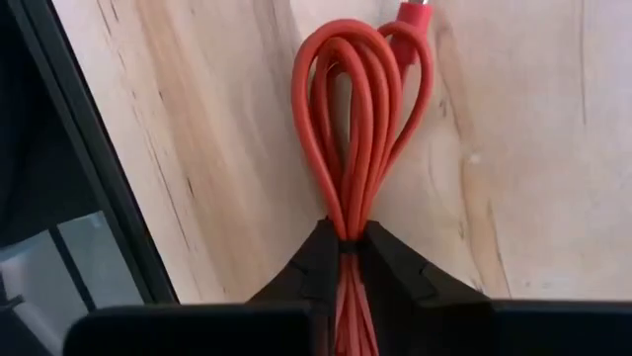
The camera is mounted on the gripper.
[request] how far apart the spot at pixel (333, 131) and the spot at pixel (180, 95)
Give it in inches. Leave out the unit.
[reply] 2
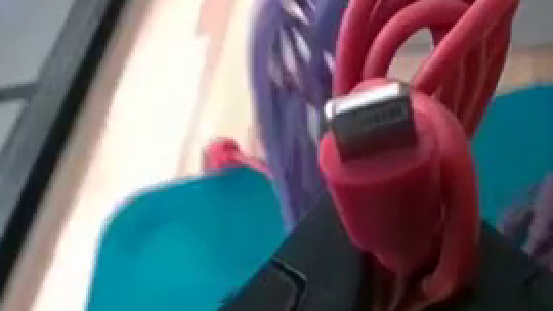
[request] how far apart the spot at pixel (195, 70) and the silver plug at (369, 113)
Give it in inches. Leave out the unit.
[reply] 14
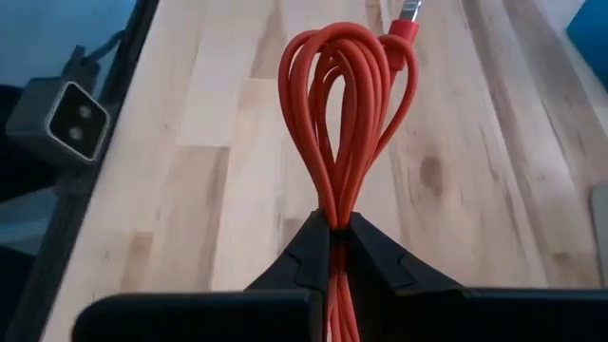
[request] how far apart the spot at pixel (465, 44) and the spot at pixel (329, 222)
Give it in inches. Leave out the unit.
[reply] 11
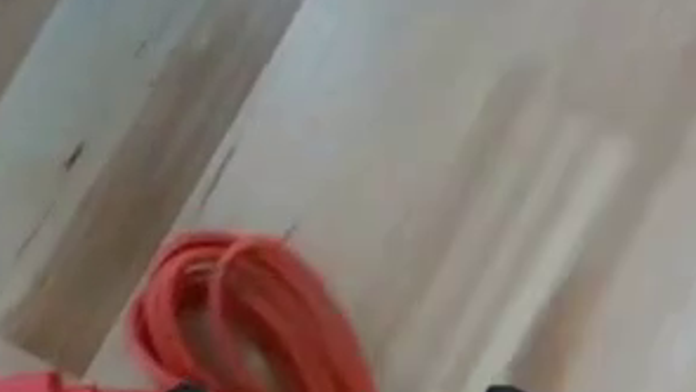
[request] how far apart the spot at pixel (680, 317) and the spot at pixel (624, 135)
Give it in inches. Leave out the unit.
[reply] 2
